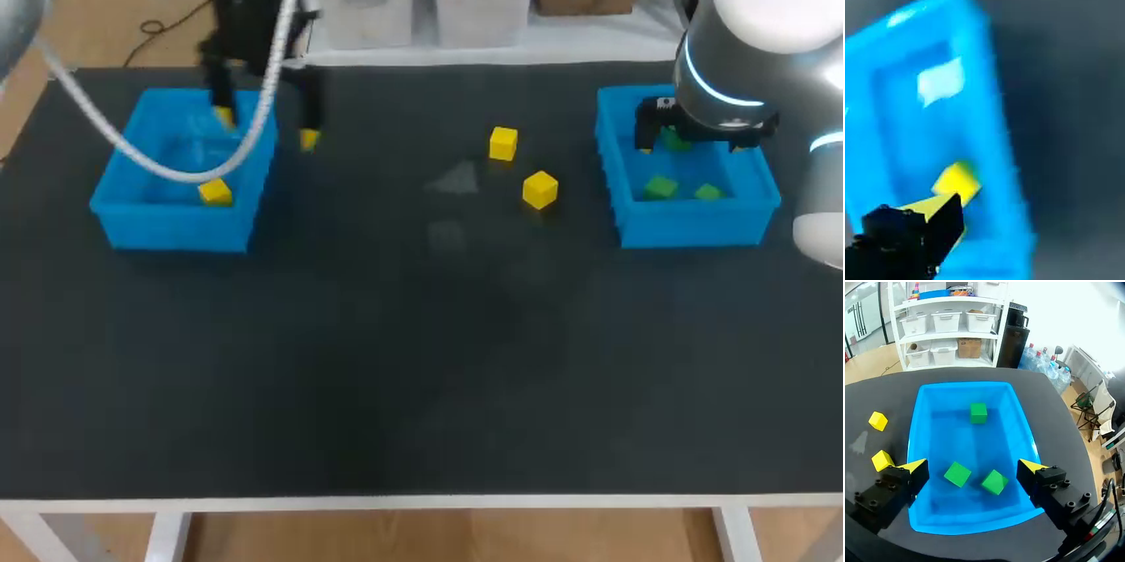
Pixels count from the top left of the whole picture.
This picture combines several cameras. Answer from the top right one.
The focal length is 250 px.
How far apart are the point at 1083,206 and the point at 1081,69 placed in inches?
5.05

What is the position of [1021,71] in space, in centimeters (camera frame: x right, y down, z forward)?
(3.2, -6.1, 22.1)

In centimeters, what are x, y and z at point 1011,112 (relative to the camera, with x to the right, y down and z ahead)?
(2.4, -2.5, 23.0)

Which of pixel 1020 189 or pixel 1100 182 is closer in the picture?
pixel 1100 182

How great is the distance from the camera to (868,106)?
0.896 ft

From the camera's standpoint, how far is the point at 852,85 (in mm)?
252

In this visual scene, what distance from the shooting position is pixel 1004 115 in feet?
0.760

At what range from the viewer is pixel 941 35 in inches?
8.78

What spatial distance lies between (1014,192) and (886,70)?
0.628 ft

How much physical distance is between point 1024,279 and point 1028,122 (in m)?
0.135

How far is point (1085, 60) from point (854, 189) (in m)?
0.258

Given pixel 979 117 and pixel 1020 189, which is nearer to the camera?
pixel 979 117

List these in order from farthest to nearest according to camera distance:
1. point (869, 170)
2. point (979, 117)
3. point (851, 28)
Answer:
point (851, 28) → point (869, 170) → point (979, 117)

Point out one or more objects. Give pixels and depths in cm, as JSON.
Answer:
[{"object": "cube", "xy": [956, 180], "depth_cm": 23.2}, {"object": "bin", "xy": [896, 110], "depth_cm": 27.1}]

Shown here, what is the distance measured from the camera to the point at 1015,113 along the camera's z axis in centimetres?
22.8

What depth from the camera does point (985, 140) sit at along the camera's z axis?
16.9 cm

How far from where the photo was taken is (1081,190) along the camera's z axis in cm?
22.0

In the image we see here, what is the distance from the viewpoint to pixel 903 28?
0.191 metres
